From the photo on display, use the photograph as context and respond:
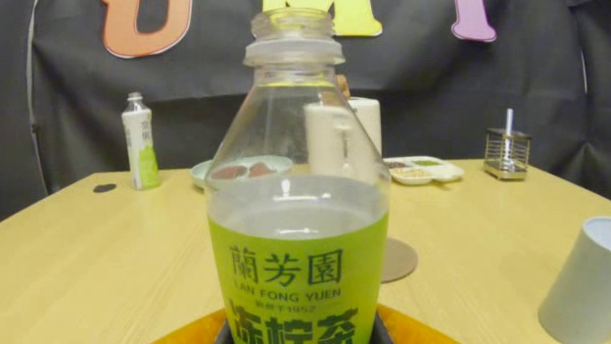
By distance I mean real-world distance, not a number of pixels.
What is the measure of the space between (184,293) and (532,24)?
111.0cm

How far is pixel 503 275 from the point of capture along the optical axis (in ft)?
0.801

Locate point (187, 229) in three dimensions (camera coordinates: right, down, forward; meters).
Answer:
(-0.149, 0.082, 0.373)

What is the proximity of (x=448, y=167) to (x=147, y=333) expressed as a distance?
56.8 centimetres

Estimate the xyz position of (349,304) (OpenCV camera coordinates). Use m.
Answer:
(0.015, 0.050, 0.095)

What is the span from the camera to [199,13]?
26.99 inches

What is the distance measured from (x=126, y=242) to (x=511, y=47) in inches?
40.35

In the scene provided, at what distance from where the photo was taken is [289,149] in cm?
9.2

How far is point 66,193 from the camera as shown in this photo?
1.729 feet

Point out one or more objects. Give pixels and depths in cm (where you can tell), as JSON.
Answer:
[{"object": "coaster", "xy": [398, 260], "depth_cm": 29.0}, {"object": "table", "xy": [60, 268], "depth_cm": 24.4}, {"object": "cup", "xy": [599, 279]}, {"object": "bottle", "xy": [298, 237], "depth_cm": 8.6}]

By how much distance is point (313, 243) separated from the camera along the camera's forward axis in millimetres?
87

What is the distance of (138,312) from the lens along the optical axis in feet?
0.652

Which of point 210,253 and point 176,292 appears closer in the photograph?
point 176,292

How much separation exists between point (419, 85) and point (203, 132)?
556 mm

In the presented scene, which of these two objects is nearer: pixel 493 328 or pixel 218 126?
pixel 493 328

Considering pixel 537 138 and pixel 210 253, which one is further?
pixel 537 138

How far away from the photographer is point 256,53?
98 millimetres

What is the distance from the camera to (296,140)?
3.65 inches
